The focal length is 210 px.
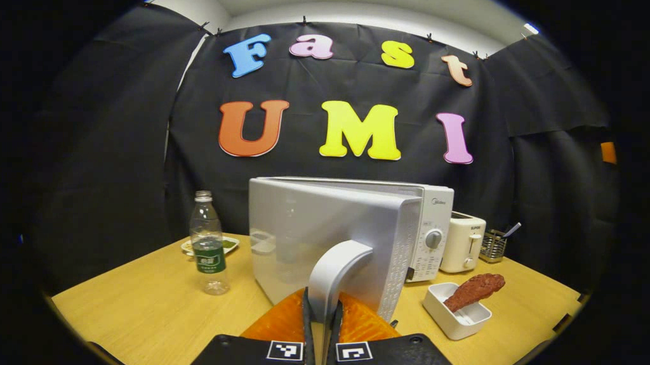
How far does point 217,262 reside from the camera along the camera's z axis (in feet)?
0.960

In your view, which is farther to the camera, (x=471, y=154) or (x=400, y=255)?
(x=471, y=154)

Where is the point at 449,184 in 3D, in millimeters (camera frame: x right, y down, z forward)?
(546, -1, 775)

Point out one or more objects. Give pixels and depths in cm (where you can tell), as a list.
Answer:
- small plate (230, 245): 54.1 cm
- white door handle (333, 274): 10.3 cm
- white dish (457, 318)
- microwave door (327, 236): 14.6 cm

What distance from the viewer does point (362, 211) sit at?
123mm

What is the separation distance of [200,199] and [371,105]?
80.8cm

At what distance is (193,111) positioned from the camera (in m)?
0.736

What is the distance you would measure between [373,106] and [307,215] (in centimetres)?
82.0

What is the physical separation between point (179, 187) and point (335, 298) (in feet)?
2.951

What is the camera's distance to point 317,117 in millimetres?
826

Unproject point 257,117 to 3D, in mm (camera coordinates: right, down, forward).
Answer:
(-287, -323, 800)

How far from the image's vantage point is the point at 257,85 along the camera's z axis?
0.811 m

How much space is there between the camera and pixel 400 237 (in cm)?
11.2

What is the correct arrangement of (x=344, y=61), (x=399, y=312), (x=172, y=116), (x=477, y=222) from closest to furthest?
(x=399, y=312), (x=477, y=222), (x=172, y=116), (x=344, y=61)

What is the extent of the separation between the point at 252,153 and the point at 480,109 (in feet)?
3.811

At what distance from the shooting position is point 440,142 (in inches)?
31.18

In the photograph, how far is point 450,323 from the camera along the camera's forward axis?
0.594 ft

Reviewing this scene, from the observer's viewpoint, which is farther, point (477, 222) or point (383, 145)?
point (383, 145)
